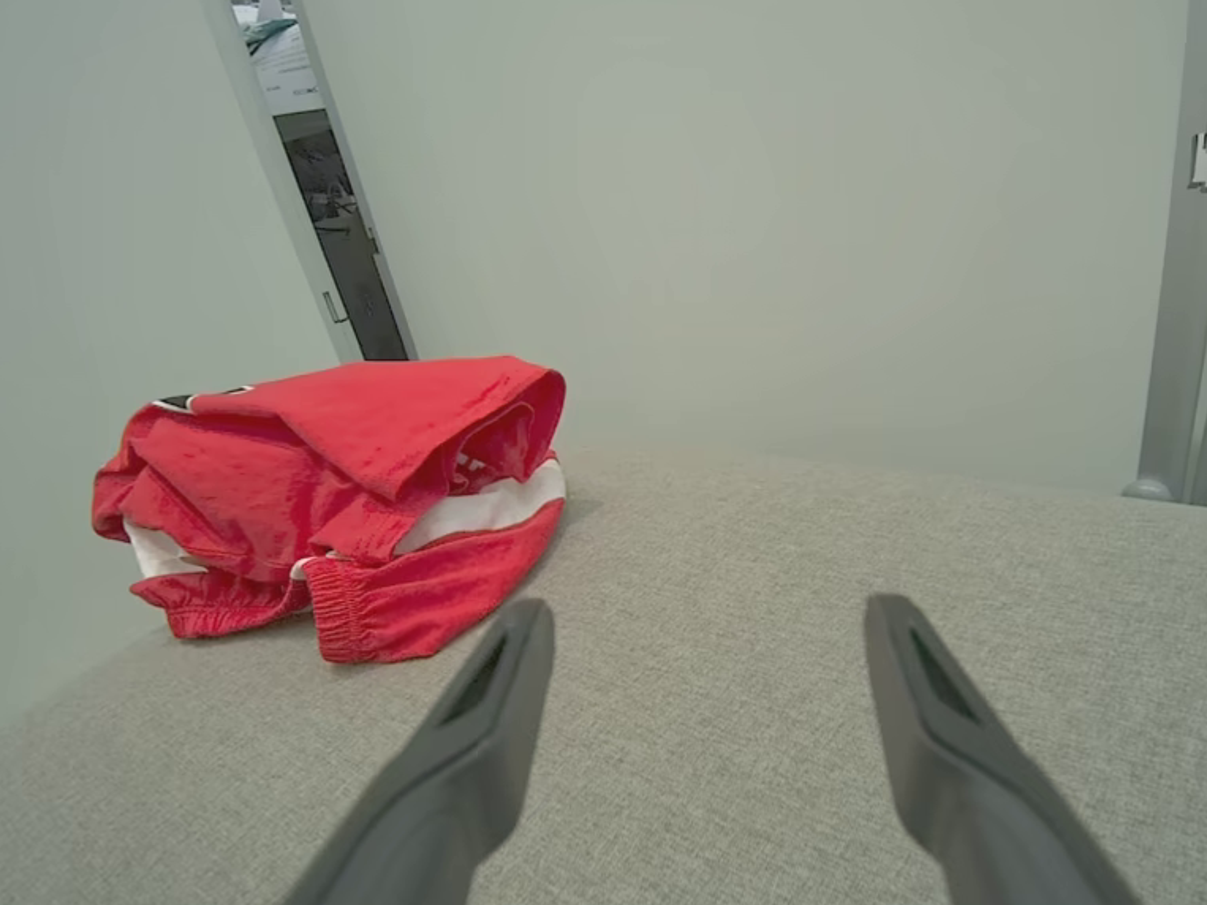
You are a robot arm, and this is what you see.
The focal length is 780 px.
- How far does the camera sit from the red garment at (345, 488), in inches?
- About 15.1 inches from the camera.
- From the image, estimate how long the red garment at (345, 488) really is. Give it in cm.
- 26.4 centimetres.
